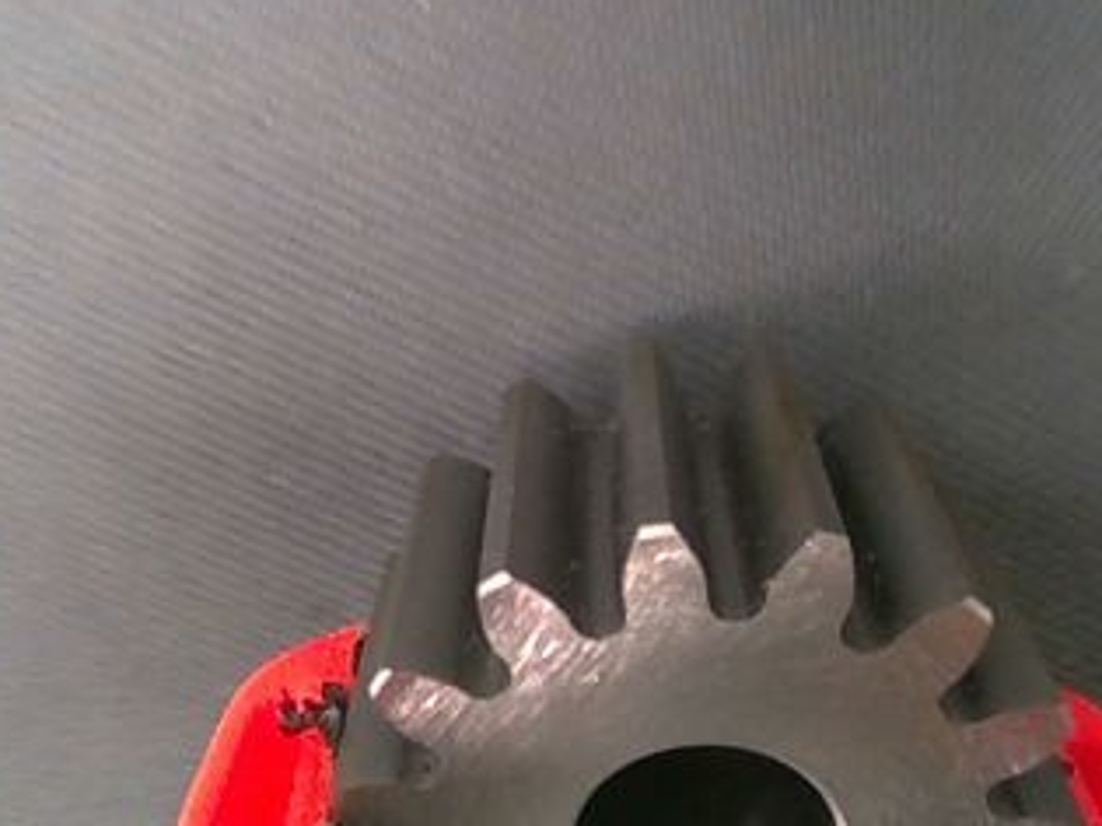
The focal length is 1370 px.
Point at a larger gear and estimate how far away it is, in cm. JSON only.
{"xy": [666, 789], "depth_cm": 8.6}
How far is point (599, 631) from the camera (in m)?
0.069
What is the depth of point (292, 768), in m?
0.084
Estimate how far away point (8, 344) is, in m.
0.098
